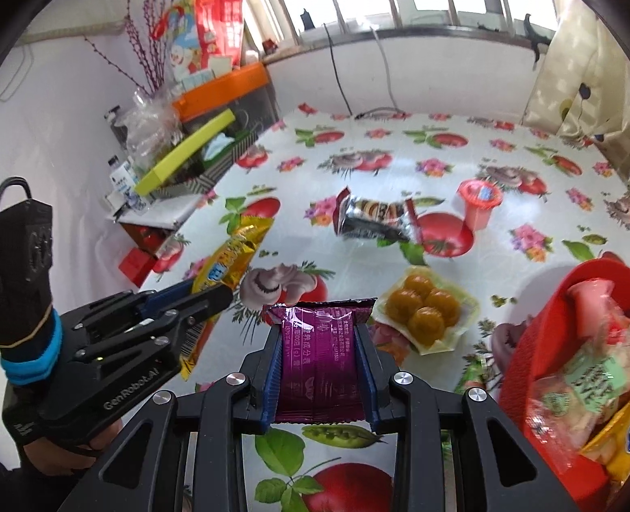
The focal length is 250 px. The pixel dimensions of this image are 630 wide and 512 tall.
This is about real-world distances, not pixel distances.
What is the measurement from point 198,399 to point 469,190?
10.23 inches

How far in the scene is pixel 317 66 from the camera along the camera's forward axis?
0.540 metres

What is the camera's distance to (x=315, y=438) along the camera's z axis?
0.465 ft

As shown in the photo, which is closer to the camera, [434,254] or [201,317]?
[201,317]

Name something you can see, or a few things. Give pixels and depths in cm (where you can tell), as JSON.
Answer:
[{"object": "green box", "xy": [188, 152], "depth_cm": 46.4}, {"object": "dark striped snack pack", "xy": [375, 219], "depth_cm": 23.9}, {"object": "purple snack packet", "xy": [318, 355], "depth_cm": 10.1}, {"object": "flowered tablecloth", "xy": [399, 160], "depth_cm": 34.5}, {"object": "red jelly cup", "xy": [478, 203], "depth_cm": 19.2}, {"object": "red basket", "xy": [542, 352]}]

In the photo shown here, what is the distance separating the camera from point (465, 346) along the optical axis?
153 millimetres

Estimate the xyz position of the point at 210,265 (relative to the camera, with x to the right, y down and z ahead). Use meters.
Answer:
(-0.075, 0.006, 0.169)

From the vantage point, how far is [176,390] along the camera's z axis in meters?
0.192

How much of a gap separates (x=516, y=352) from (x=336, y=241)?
20.1cm

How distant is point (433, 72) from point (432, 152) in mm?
299

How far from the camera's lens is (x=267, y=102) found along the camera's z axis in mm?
652

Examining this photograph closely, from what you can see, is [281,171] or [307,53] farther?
[307,53]

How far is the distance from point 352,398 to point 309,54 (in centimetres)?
74.4

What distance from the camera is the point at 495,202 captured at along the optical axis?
186mm

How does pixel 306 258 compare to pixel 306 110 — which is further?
pixel 306 110

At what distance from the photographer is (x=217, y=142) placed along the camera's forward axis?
1.711 feet

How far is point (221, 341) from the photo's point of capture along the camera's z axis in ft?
0.719

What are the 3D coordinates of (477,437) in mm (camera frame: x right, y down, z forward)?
(45, 49, 44)
